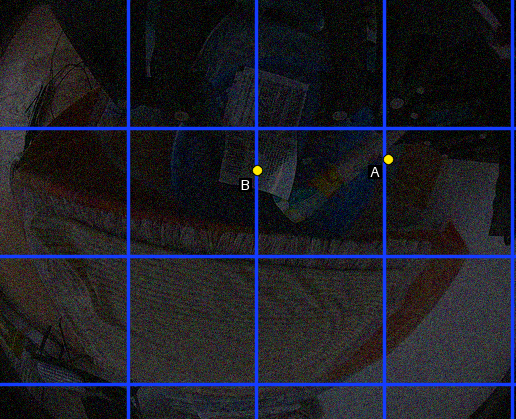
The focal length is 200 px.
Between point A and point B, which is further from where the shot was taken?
Point A.
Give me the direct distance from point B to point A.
22.0 in.
